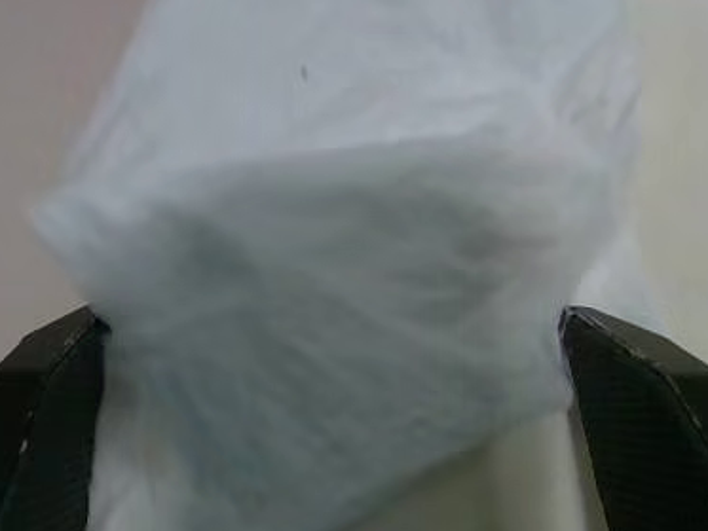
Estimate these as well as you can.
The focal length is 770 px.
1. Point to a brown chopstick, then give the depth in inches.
I can't see the brown chopstick here.
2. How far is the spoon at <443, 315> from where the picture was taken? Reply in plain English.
This photo doesn't show any spoon.
